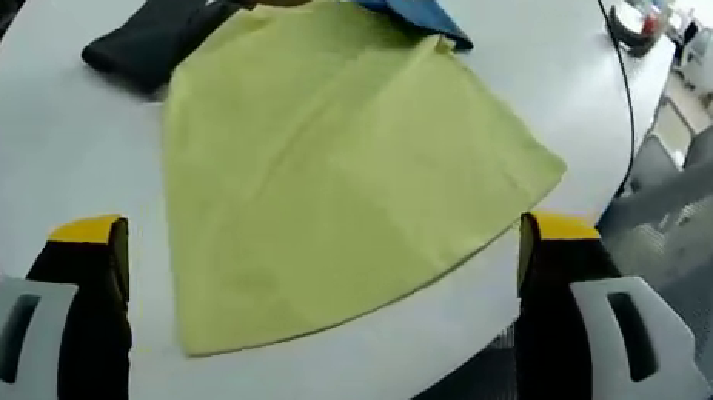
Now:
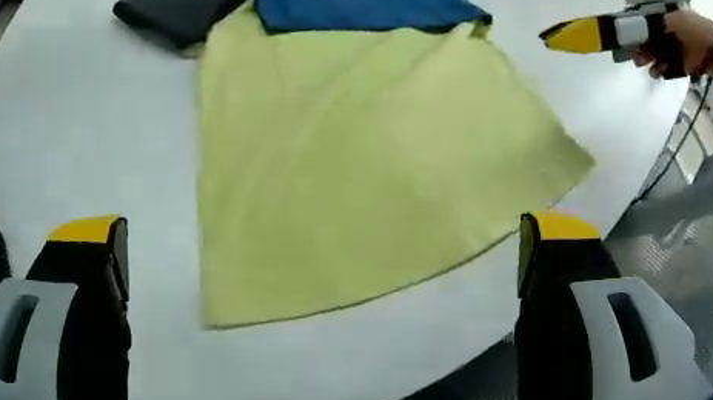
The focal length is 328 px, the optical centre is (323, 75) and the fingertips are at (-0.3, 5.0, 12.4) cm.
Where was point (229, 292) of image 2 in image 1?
[204, 322]
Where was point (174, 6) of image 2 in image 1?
[139, 48]
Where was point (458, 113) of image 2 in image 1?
[422, 132]
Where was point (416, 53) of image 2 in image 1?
[380, 75]
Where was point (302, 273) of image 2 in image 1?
[274, 300]
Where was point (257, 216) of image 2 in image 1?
[229, 245]
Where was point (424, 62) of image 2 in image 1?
[388, 83]
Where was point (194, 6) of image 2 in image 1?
[158, 47]
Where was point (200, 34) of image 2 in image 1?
[165, 75]
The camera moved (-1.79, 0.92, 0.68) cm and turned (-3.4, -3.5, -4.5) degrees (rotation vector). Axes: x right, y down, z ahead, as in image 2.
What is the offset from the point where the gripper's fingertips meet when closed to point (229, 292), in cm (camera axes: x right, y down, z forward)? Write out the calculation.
Same point in image 1: (204, 322)
Lens distortion: too large to triangulate
Depth ≈ 14.8 cm
Right of the camera ≈ -5.2 cm
Down from the camera ≈ 12.2 cm
Offset = (right, down, depth) - fingertips = (-5.2, 12.2, 14.8) - (-0.3, 5.0, 12.4) = (-4.9, 7.2, 2.4) cm
Is that point where the fingertips would close? no
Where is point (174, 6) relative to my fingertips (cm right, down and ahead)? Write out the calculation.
Same point in image 1: (139, 48)
Lens distortion: too large to triangulate
Depth ≈ 29.3 cm
Right of the camera ≈ -14.6 cm
Down from the camera ≈ -6.7 cm
Offset = (right, down, depth) - fingertips = (-14.6, -6.7, 29.3) - (-0.3, 5.0, 12.4) = (-14.3, -11.7, 16.9) cm
Is that point where the fingertips would close? no
